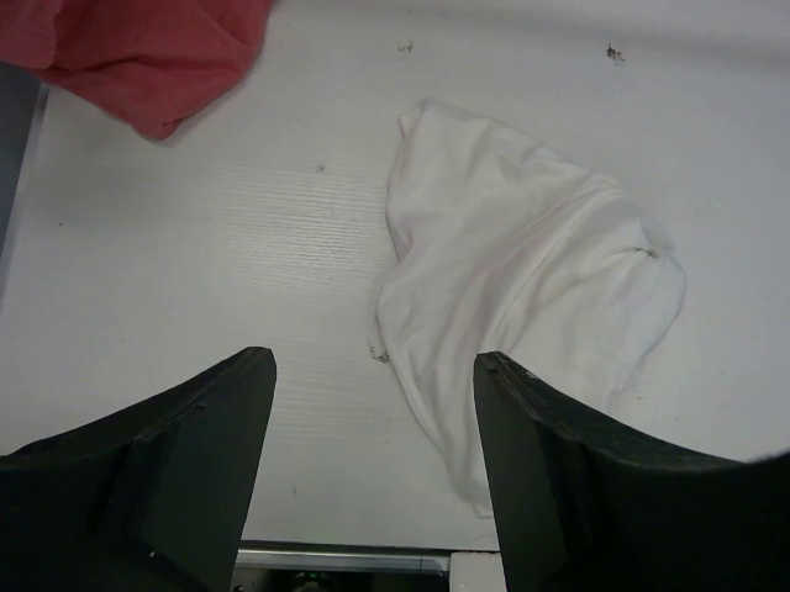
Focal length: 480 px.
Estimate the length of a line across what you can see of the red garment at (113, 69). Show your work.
Actual size: about 14.7 cm
Opposite edges: (30, 69), (247, 69)
Size in the image = 247 - 30 = 217 px
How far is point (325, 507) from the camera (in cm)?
35.3
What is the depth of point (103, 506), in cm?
6.2
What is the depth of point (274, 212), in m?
0.38
